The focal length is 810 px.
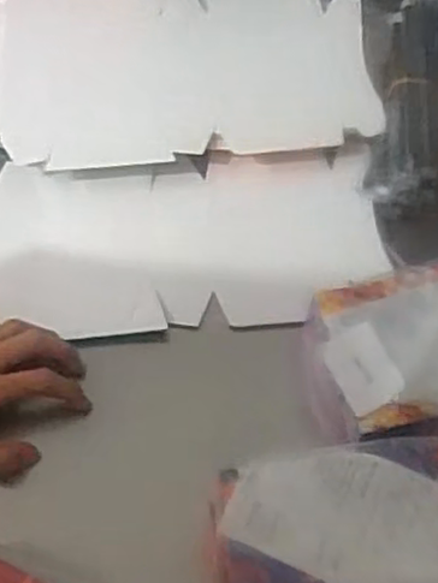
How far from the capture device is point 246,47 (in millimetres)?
761

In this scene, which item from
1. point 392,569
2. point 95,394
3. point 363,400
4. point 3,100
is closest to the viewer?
point 392,569

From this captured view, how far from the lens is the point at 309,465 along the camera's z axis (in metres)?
0.460

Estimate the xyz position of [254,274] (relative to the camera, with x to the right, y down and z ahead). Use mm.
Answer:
(29, -13, 657)

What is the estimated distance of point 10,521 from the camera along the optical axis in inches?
23.17

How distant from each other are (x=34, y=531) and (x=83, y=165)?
30.5cm

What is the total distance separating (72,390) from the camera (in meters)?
0.582

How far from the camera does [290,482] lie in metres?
0.456

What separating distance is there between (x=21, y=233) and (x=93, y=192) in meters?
0.070

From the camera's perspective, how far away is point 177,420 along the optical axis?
0.621 meters

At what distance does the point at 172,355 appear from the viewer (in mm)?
633

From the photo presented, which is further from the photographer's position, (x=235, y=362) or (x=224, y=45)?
(x=224, y=45)

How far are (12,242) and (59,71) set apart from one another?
0.183 m

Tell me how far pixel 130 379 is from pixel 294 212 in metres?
0.198

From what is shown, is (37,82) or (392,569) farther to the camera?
(37,82)

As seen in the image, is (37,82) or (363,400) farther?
(37,82)

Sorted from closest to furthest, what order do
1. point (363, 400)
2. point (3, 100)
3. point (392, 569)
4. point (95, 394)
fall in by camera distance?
point (392, 569)
point (363, 400)
point (95, 394)
point (3, 100)

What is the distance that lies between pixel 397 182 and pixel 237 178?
13.7cm

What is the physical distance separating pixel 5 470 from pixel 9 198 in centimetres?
23.8

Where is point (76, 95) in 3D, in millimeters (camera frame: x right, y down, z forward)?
(-128, -176, 737)

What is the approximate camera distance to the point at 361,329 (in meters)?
0.564

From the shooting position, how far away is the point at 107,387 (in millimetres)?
626

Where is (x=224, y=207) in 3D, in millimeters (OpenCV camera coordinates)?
(4, -71, 688)
